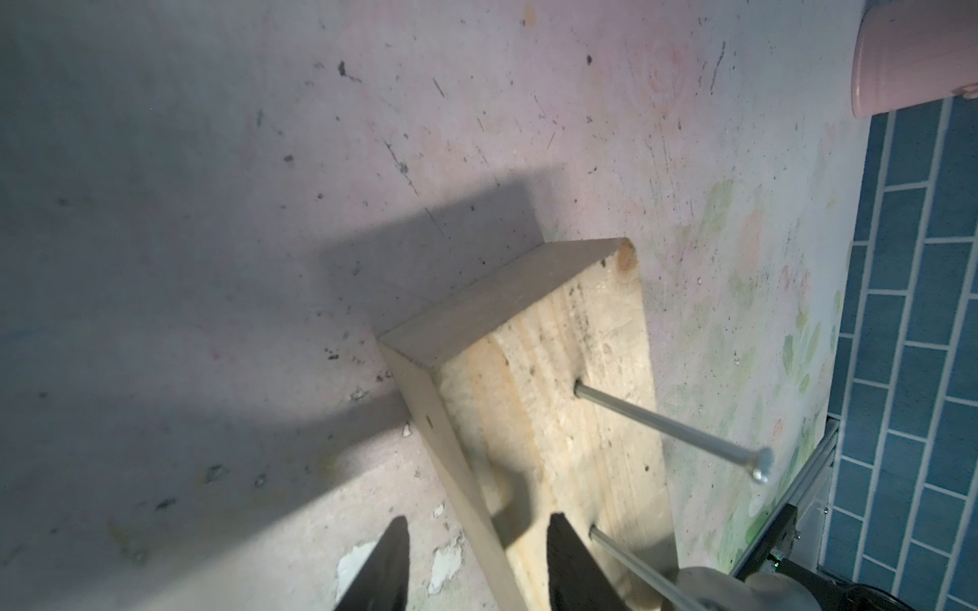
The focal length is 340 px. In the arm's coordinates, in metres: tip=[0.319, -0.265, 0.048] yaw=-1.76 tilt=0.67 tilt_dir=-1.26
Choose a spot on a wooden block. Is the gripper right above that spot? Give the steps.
Wooden block: at (531, 452)
Spot straight below the gripper: (478, 521)
Offset right in the image ≈ 0.015 m
Offset up in the image ≈ 0.017 m
Image right, in the arm's axes = (cos(yaw), sin(yaw)) = (cos(-1.76), sin(-1.76)) = (-0.188, -0.982)
Image up, in the arm's axes = (-sin(yaw), cos(yaw)) = (0.982, -0.188)
Move = offset right * image right + offset up * image up = 0.015 * (-0.188, -0.982) + 0.017 * (0.982, -0.188) = (0.014, -0.018) m
Target = tip + move = (0.319, -0.265) + (0.014, -0.018) = (0.333, -0.283) m
Distance to move = sqrt(0.014^2 + (-0.018)^2) = 0.023 m
Lined up (within 0.02 m)? 0.023 >= 0.02, so no
